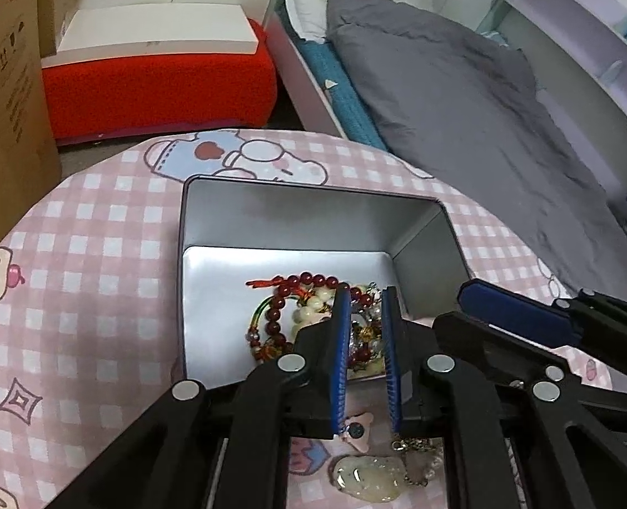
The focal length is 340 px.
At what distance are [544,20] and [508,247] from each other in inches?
62.76

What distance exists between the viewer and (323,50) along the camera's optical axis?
34.92 inches

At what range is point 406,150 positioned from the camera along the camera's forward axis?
711 millimetres

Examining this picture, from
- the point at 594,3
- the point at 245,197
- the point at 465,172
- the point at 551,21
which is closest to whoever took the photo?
the point at 245,197

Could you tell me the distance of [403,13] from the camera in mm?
922

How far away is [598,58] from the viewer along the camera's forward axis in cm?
90.1

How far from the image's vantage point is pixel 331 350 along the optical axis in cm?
8.7

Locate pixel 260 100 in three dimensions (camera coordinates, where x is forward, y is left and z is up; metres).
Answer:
(1.051, 0.189, 0.500)

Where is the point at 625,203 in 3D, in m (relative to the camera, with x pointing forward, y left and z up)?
(0.950, -1.245, 0.164)

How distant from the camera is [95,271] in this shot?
0.169m

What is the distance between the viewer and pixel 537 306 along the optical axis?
12.1 centimetres

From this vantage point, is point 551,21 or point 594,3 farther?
point 551,21

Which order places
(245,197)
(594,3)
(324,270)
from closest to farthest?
(245,197) → (324,270) → (594,3)

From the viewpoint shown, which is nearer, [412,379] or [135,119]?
[412,379]

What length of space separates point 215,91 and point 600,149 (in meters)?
1.542

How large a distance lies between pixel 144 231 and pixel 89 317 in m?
0.063

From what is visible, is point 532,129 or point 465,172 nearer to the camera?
point 465,172

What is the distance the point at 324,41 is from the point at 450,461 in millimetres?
1093

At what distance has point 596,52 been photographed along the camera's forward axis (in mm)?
902

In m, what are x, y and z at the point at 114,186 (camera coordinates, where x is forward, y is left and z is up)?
(0.197, 0.133, 0.039)

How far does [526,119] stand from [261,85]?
0.928m

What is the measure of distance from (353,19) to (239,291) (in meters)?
0.996

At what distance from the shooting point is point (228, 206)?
0.542 feet
